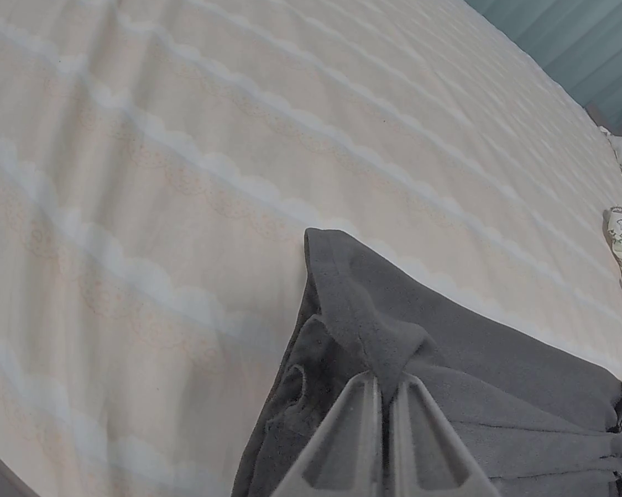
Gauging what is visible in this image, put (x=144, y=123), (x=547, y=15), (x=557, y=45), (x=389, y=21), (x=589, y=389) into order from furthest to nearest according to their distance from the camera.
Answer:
(x=557, y=45), (x=547, y=15), (x=389, y=21), (x=589, y=389), (x=144, y=123)

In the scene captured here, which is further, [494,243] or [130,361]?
[494,243]

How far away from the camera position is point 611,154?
0.700 meters

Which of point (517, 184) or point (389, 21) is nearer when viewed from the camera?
point (517, 184)

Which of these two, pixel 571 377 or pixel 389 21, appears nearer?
pixel 571 377

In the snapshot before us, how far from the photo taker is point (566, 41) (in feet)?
2.574

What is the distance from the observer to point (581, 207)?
13.89 inches

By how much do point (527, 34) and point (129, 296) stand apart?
64.29 inches

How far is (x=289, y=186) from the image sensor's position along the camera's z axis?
7.24 inches

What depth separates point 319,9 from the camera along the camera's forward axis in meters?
0.290

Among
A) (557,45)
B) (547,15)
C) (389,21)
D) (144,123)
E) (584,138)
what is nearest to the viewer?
(144,123)

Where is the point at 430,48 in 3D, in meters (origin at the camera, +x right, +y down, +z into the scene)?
(0.173, -0.316, 0.360)

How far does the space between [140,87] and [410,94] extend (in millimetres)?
257

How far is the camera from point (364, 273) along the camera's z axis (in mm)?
167

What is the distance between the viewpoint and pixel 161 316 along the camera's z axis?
5.31 inches

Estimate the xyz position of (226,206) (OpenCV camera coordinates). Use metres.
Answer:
(-0.049, -0.023, 0.166)

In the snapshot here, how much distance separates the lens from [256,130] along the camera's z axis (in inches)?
7.55

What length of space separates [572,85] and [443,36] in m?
1.287

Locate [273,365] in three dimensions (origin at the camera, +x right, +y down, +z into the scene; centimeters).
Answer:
(-2.0, 5.8, 14.2)

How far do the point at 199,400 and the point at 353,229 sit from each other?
131mm

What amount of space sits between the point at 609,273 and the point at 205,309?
0.558 metres

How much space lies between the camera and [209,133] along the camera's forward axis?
0.179 m

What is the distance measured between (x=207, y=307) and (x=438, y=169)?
220 millimetres
